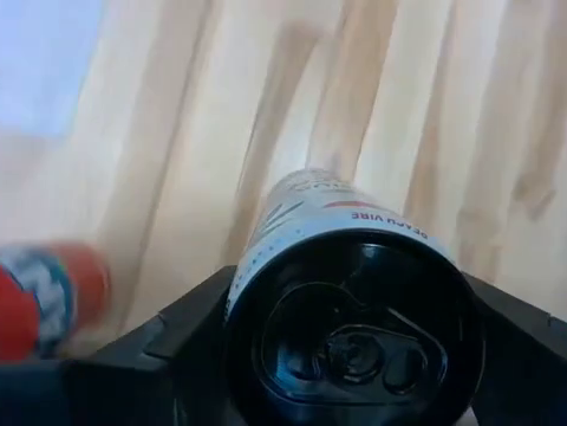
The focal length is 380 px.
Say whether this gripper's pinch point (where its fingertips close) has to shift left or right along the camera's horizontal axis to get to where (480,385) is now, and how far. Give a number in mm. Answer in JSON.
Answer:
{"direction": "right", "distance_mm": 26}

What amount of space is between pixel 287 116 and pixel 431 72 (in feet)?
0.408

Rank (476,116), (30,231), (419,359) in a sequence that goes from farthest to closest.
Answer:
(476,116), (30,231), (419,359)

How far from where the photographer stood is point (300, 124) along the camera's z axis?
0.971 ft

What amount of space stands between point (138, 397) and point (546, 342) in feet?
0.212

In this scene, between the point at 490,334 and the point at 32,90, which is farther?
the point at 32,90

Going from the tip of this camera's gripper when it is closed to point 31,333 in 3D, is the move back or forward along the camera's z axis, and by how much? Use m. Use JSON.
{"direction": "forward", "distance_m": 0.073}

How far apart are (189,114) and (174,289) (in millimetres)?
130

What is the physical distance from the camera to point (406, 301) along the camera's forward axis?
0.076 meters

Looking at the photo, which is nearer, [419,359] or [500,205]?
[419,359]

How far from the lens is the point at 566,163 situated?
0.312 meters

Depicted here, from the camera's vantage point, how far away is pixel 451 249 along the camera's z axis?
30.4cm

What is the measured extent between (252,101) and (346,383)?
0.251m

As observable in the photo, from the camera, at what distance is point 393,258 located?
76mm

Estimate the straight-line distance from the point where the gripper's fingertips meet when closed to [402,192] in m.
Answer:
0.212

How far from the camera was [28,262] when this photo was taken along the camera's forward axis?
203 millimetres

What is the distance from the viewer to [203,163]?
290 millimetres

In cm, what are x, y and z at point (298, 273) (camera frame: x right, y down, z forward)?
(0.3, 1.2, 7.6)

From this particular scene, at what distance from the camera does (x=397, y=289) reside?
0.076m

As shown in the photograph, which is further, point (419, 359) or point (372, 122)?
point (372, 122)

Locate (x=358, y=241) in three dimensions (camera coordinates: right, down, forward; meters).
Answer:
(0.015, 0.006, 0.075)

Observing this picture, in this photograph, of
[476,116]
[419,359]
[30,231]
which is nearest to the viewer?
[419,359]

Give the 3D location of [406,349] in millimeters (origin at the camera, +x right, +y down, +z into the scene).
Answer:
(25, 28, 75)

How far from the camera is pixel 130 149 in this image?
0.286 meters

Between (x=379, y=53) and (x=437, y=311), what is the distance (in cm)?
27.2

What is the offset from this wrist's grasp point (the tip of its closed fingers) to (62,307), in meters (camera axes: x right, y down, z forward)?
(-0.135, 0.030, 0.101)
